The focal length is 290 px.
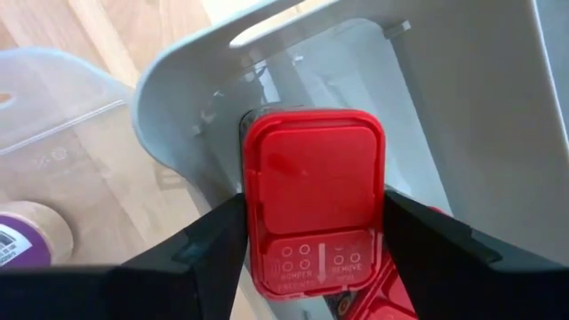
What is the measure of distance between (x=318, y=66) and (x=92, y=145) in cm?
13.4

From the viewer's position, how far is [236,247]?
9.0cm

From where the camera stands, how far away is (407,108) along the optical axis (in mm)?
180

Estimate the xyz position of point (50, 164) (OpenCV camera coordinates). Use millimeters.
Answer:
(-127, 1, 156)

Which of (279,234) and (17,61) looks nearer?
(279,234)

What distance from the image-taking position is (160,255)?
0.203 feet

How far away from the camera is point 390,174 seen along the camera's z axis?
0.612 ft

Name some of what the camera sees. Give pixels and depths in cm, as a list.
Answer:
- red box (313, 192): 9.1 cm

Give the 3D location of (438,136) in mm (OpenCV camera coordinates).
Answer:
(97, -15, 178)

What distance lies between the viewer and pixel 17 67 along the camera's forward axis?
0.146 metres

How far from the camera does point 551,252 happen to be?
0.466ft

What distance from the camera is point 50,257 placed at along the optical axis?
142 millimetres

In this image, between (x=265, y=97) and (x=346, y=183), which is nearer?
(x=346, y=183)

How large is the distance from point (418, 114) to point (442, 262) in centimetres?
13.4

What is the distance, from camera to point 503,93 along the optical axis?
5.02 inches

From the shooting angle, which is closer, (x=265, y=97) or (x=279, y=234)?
(x=279, y=234)

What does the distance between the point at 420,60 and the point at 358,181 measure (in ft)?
0.361
